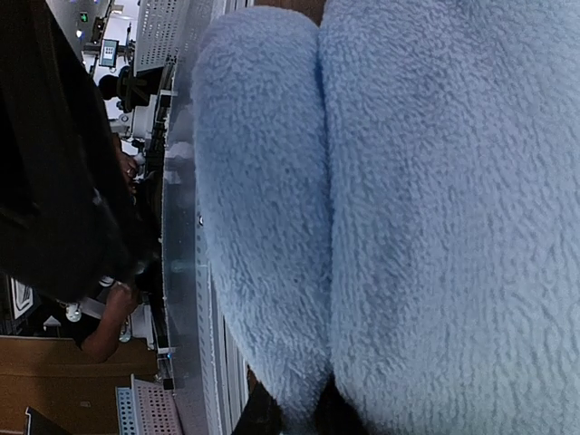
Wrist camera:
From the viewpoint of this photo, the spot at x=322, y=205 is 6.2 centimetres away.
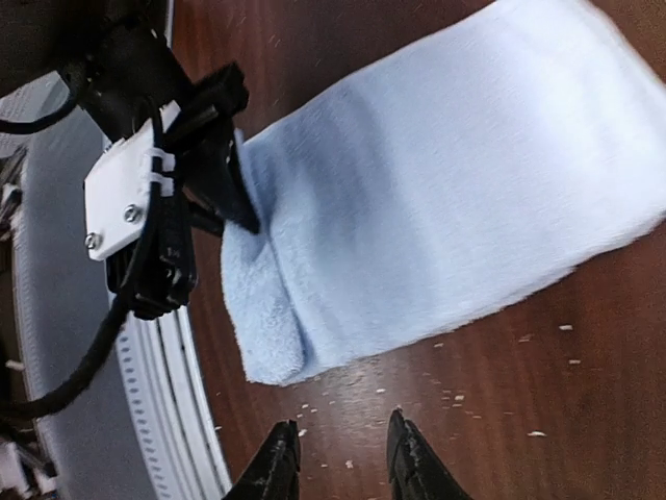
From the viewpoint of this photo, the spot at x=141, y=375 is 30.3 centimetres away.
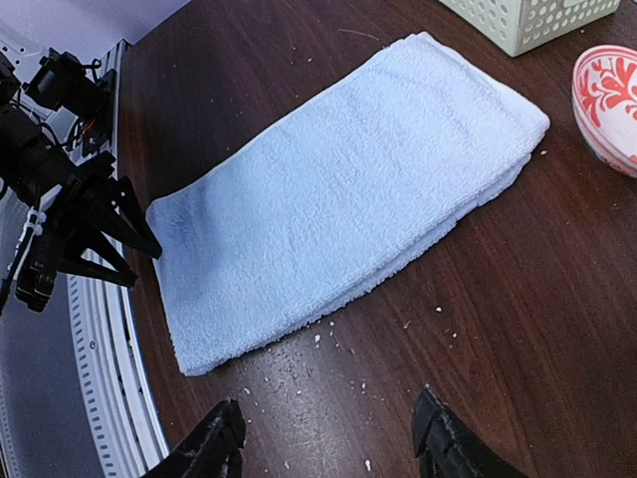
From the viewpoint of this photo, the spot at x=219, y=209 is 29.2 centimetres away.
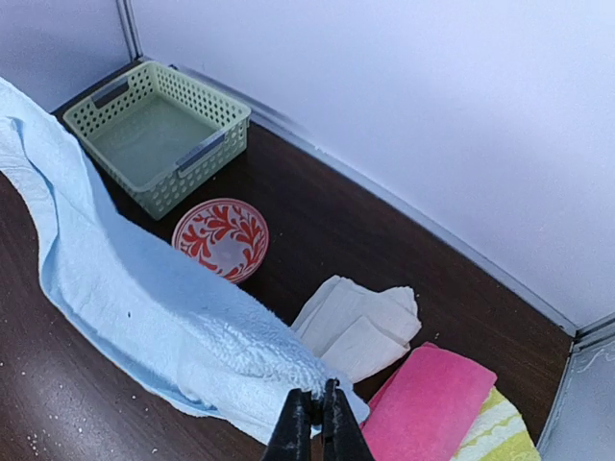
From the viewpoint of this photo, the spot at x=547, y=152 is 29.5 centimetres away.
